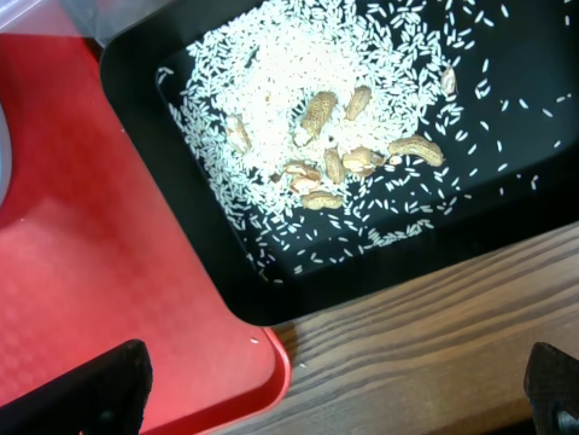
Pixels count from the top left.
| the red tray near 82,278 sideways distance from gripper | Left: 19.4 cm. |
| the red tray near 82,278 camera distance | 29.4 cm. |
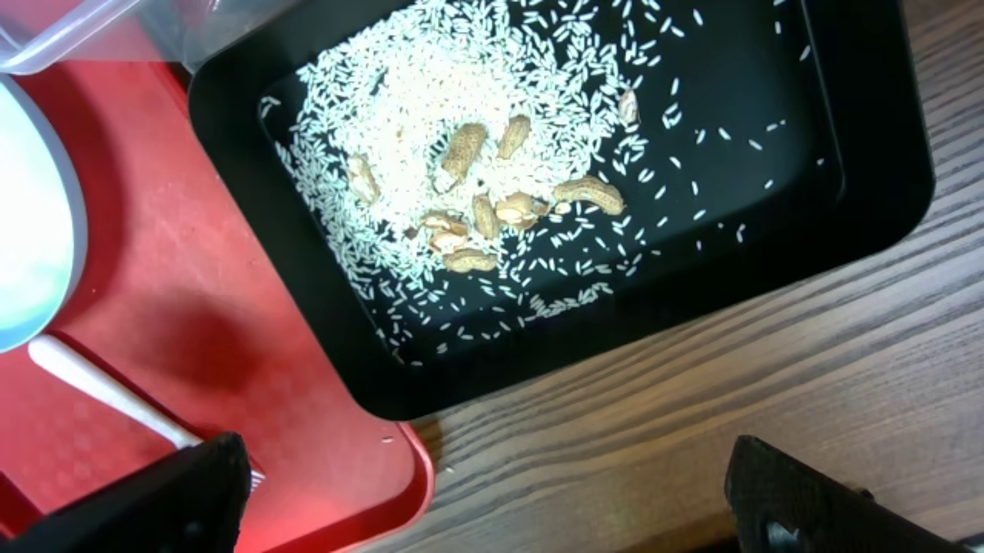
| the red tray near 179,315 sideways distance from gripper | Left: 17.9 cm. |
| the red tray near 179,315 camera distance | 28.5 cm. |
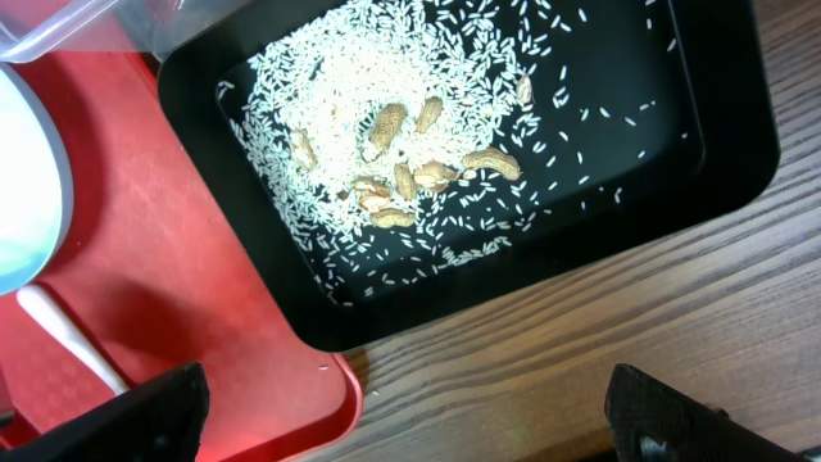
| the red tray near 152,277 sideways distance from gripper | Left: 17.9 cm. |
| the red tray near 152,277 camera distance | 28.9 cm. |
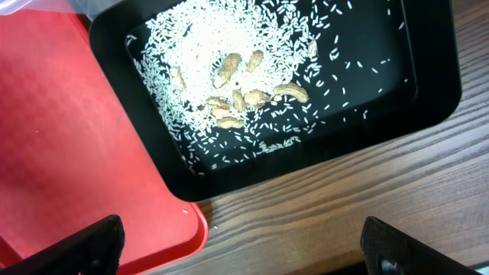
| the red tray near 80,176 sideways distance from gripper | Left: 19.4 cm. |
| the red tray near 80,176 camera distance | 29.3 cm. |
